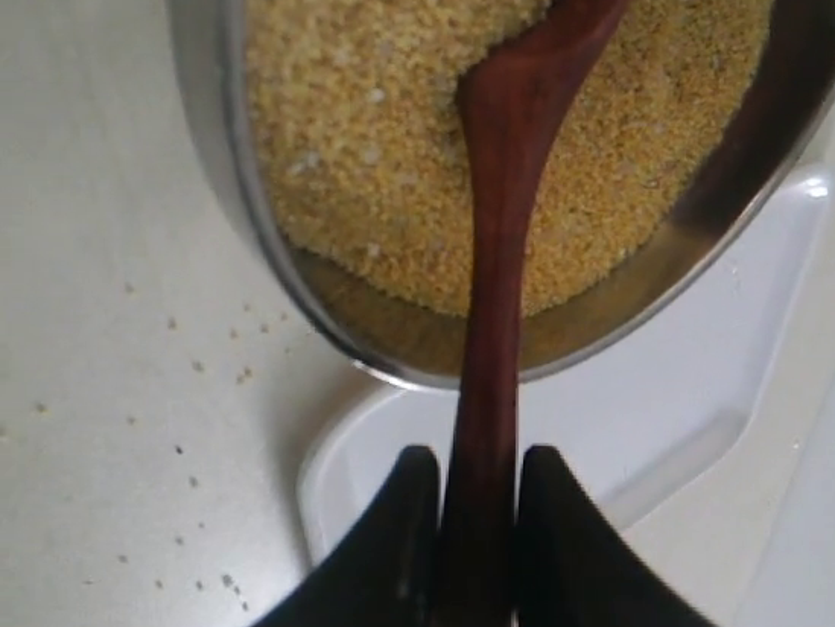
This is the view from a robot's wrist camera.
With a tolerance of 4.6cm, is the gripper pointed at the wooden spoon? Write 1 for yes and 0 for no. Answer: 0
Tool tip moves 4.4cm along its heading. Still short of the wooden spoon afterwards? Write 1 for yes and 0 for no. Answer: 0
Would you say the metal bowl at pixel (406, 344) is left or right of the gripper? Answer: left
What is the forward (approach-axis) distance from the jaw tips to the metal bowl? Answer: 1.5cm
In the wrist-mounted camera's frame, is an up or a down shift needed to point at the metal bowl? Answer: up
